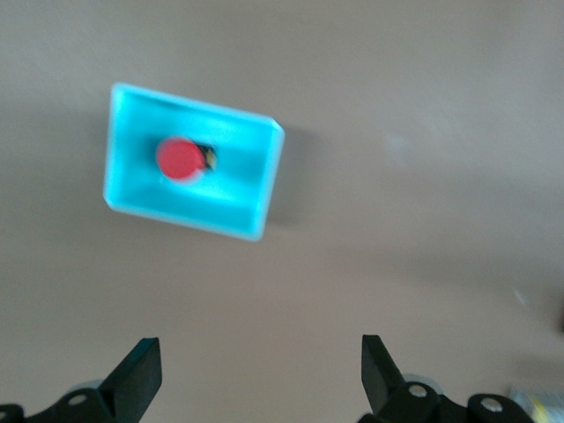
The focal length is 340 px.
What depth would a depth sensor at the camera report for the point at (190, 207), in centimeters? Answer in JSON.
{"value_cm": 35.0}
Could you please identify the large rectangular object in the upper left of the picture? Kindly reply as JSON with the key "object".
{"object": "open plastic bin"}
nearer the camera? the point at (536, 256) or the point at (123, 154)
Answer in JSON.
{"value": "point at (123, 154)"}
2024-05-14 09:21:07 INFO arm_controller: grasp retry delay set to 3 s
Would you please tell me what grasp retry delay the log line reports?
The grasp retry delay is set to 3 s.
Estimate how far from the lens the bin seen at (251, 198) is. Give it in centimeters. Answer in JSON.
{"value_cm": 37.9}
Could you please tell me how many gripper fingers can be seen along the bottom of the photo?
Two fingers
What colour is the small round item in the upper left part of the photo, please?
Red
